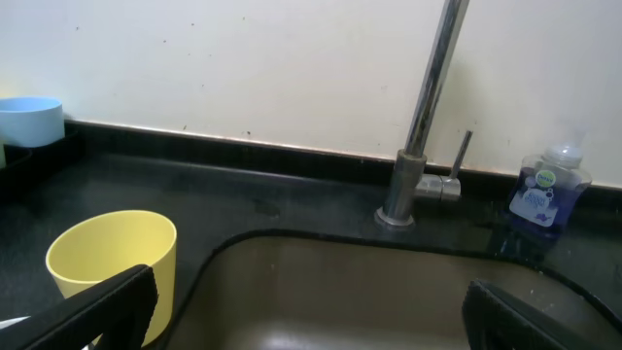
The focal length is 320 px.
[request] Give an estimate of the overall length of the soap bottle seen at x=551, y=185. [millimeters] Use a full sentence.
[reply] Along its longest axis, the soap bottle seen at x=551, y=185 measures 128 mm.
